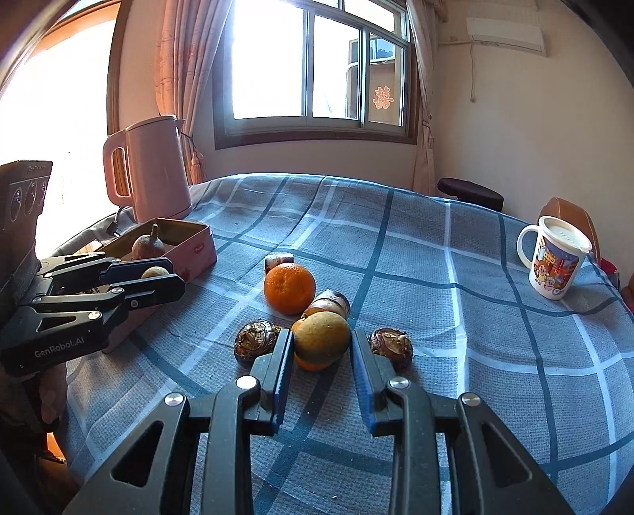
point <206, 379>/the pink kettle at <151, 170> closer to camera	point <206, 379>
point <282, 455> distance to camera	4.5 inches
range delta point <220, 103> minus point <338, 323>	32.0 inches
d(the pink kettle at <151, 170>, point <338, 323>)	19.1 inches
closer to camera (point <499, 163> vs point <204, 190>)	point <204, 190>
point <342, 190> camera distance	16.4 inches
